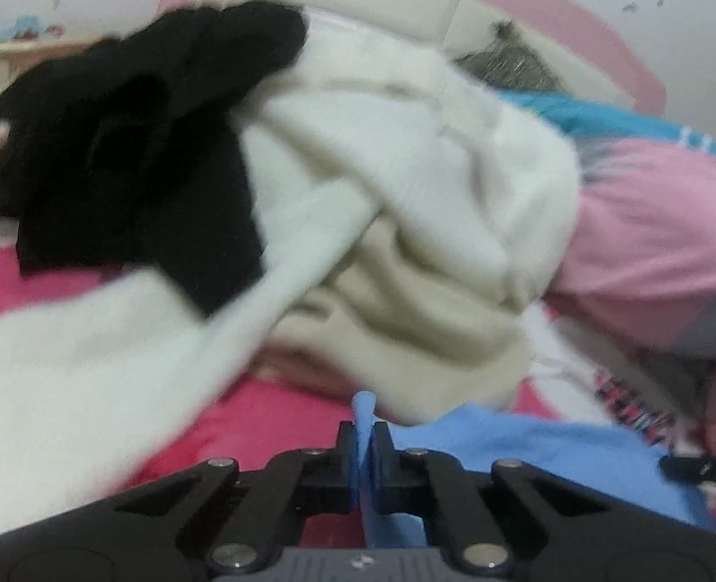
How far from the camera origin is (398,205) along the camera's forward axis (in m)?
0.223

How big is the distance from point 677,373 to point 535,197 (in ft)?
0.684

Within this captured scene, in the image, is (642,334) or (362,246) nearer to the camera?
(362,246)

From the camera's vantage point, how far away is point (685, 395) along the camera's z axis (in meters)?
0.292

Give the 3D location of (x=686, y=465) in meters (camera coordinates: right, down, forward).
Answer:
(0.199, 0.100, 0.182)

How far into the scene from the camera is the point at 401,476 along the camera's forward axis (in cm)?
9.4

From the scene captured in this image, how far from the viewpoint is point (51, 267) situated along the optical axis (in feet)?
0.642

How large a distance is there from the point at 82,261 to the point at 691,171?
46.1 cm

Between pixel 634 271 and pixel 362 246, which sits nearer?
pixel 362 246

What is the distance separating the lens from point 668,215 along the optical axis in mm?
270

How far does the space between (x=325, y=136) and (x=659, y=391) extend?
0.347 metres

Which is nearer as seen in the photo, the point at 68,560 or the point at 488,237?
the point at 68,560

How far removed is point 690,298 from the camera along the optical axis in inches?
9.66

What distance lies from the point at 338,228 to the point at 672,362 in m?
0.321

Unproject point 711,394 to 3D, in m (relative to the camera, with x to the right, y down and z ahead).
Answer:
(0.315, 0.084, 0.270)

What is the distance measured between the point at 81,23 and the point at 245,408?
1.268 m

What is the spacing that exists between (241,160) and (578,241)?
0.933ft

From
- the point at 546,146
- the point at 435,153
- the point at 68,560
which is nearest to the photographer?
the point at 68,560

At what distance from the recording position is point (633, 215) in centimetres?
29.6

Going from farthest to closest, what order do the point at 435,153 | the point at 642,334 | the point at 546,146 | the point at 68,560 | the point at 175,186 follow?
the point at 546,146 → the point at 642,334 → the point at 435,153 → the point at 175,186 → the point at 68,560

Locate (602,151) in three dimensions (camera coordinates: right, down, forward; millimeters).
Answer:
(241, -144, 356)

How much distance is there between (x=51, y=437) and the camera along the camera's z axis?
12.0 centimetres

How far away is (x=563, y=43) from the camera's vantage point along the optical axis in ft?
3.091
